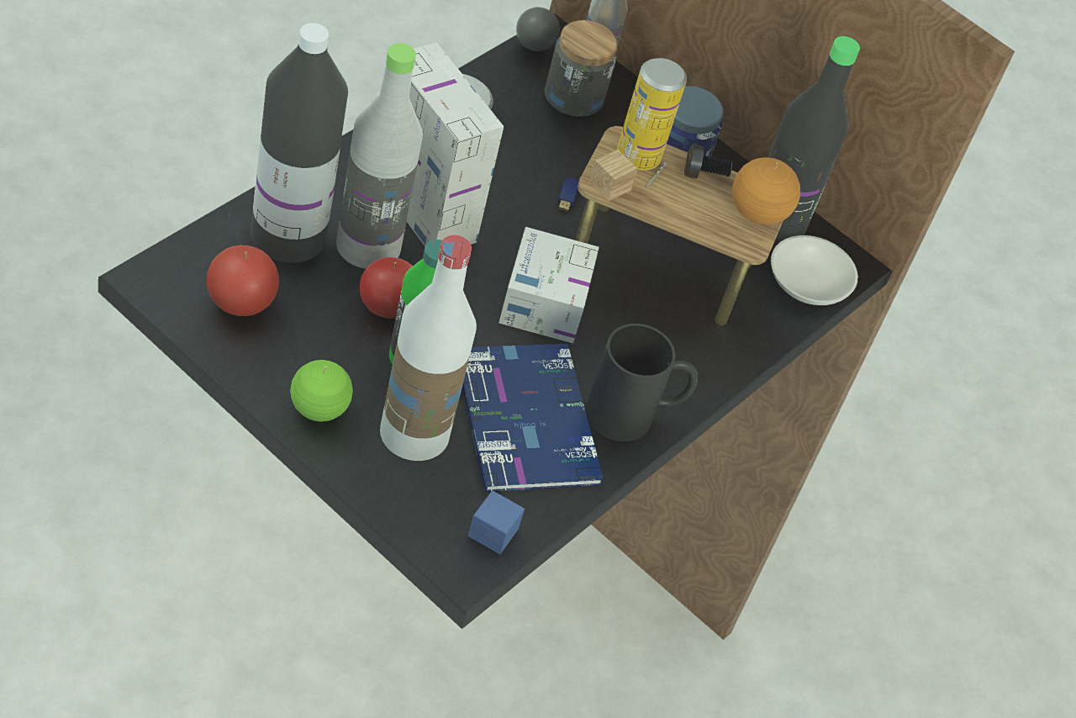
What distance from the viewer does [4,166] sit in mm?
3446

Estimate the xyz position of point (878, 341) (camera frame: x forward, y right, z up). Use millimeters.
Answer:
(3562, 616, 31)

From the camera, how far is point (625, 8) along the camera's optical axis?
2482 millimetres

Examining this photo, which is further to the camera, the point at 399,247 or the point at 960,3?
the point at 960,3

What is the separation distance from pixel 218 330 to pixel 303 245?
0.15m

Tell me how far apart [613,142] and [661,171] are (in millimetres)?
68

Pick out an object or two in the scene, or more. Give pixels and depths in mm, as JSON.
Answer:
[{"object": "ball", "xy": [537, 29], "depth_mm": 2529}, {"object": "jar", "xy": [581, 68], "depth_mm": 2440}]

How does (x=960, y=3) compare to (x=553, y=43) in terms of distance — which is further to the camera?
(x=960, y=3)

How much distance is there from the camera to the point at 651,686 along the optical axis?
9.892 feet

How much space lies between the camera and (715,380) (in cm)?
226.8

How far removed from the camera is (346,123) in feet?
12.03

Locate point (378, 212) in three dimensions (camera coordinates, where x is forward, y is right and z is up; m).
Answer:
(2.206, -0.178, 0.164)

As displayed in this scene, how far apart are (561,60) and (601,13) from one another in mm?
85

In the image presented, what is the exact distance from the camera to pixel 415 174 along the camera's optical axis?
2.28 metres

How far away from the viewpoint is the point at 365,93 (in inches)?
146.73

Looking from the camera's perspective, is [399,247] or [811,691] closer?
[399,247]

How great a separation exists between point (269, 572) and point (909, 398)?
119.7 centimetres

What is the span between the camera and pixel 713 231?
7.363ft
